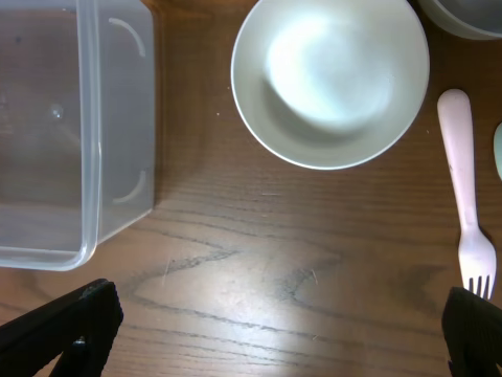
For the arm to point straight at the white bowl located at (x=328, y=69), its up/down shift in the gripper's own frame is 0.046 m up.
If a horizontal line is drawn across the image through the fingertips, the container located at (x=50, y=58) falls above it.
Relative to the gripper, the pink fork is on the right.
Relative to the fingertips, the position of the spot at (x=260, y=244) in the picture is higher.
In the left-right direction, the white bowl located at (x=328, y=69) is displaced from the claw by 0.037 m right.
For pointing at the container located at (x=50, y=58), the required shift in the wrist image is up.
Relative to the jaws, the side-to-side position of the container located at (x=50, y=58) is 0.183 m left.
